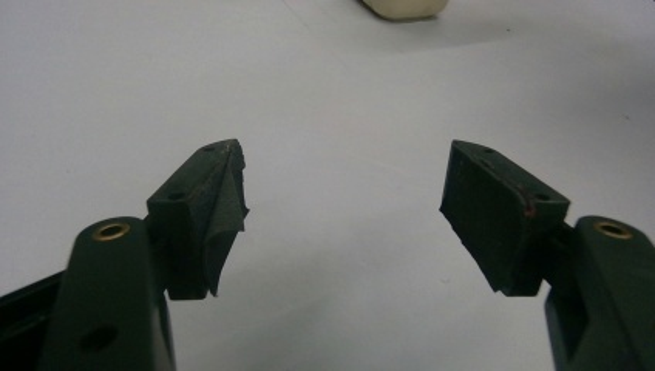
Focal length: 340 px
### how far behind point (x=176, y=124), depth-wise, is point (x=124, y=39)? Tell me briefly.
Point (x=124, y=39) is more remote from the camera than point (x=176, y=124) by 4.6 centimeters.

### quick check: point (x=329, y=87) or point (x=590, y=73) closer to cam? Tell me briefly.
In the depth comparison of point (x=329, y=87) and point (x=590, y=73), the closer one is point (x=329, y=87).

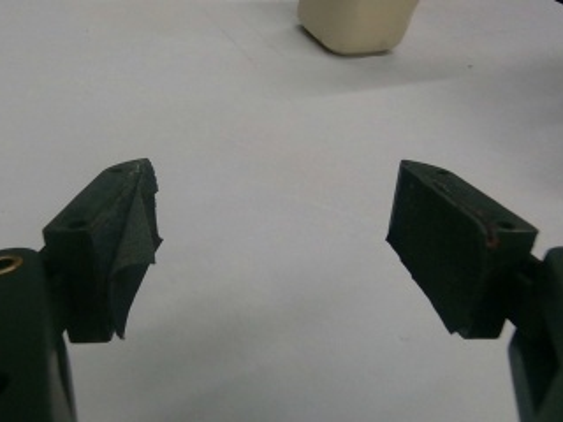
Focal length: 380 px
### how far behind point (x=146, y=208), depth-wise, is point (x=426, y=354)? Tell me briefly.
Point (x=426, y=354) is more remote from the camera than point (x=146, y=208) by 6.0 centimeters.

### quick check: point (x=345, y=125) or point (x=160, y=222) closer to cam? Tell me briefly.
In the depth comparison of point (x=345, y=125) and point (x=160, y=222), the closer one is point (x=160, y=222).

